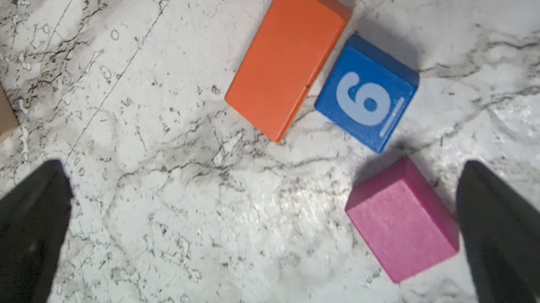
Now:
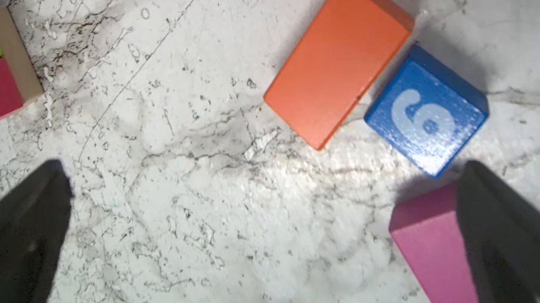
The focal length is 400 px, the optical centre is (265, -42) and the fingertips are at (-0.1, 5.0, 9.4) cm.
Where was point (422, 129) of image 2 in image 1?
[364, 108]
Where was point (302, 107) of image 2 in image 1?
[260, 105]
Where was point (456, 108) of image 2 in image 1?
[390, 84]
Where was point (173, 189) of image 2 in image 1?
[148, 205]
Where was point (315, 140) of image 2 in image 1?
[274, 135]
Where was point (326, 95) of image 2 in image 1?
[280, 91]
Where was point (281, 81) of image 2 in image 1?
[239, 83]
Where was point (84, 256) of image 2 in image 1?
[63, 292]
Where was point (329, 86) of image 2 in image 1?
[282, 82]
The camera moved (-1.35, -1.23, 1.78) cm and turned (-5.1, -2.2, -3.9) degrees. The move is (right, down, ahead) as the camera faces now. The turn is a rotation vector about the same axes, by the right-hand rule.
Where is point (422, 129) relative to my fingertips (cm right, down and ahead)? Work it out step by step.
Same point in image 1: (364, 108)
Lens distortion: small
Corrected for the turn = (364, 108) rotated by (5.1, 2.2, 3.9) degrees = (368, 77)
Parallax in x = 368 - 422 = -54 px
Pixels from centre = 368 - 265 = 103 px
Depth = (focal length * move right - pixels from centre * move ahead) / parallax = (400 * (-1.35) - 103 * 1.78) / (-54) = (-540 - 183.34) / (-54) = -723.34 / (-54) = 13.4 cm
Right of the camera: about 5.3 cm
Down from the camera: about 5.4 cm
From the fingertips = (right, down, depth) - fingertips = (5.3, 5.4, 13.4) - (-0.1, 5.0, 9.4) = (5.4, 0.4, 4.0) cm
Is that point where the fingertips would close? no
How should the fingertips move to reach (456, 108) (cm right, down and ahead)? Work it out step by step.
Same point in image 1: (390, 84)
Lens distortion: small
Corrected for the turn = (390, 84) rotated by (5.1, 2.2, 3.9) degrees = (396, 56)
Parallax in x = 396 - 456 = -60 px
Pixels from centre = 396 - 265 = 131 px
Depth = (focal length * move right - pixels from centre * move ahead) / parallax = (400 * (-1.35) - 131 * 1.78) / (-60) = (-540 - 233.18) / (-60) = -773.18 / (-60) = 12.9 cm
Right of the camera: about 6.2 cm
Down from the camera: about 4.5 cm
From the fingertips = (right, down, depth) - fingertips = (6.2, 4.5, 12.9) - (-0.1, 5.0, 9.4) = (6.3, -0.5, 3.5) cm
Is that point where the fingertips would close? no
